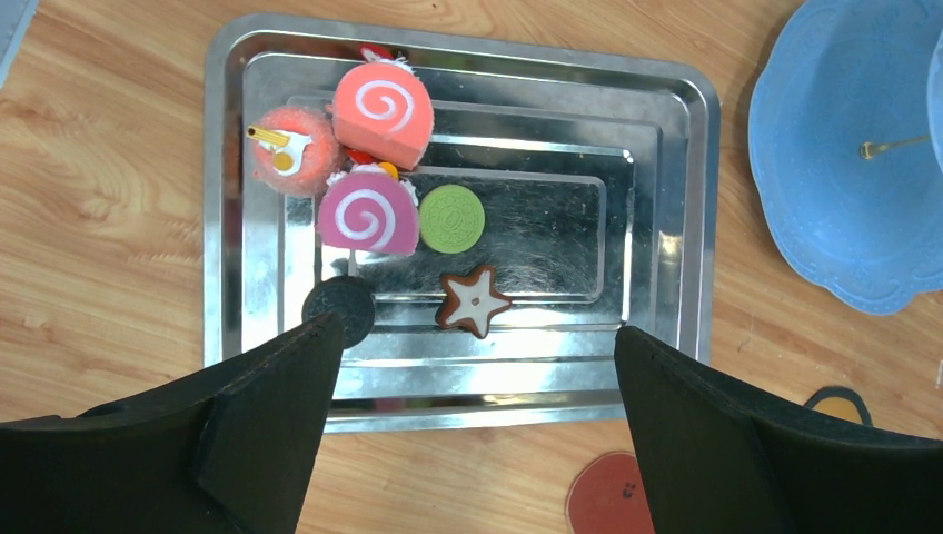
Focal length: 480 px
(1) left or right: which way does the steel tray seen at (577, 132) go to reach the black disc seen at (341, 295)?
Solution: left
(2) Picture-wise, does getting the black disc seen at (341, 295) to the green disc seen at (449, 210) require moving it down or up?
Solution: up
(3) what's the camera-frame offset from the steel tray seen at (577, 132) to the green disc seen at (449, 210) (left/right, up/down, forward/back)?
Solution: left: 89mm, then down: 59mm, then back: 25mm
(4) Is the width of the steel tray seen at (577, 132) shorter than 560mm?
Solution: yes
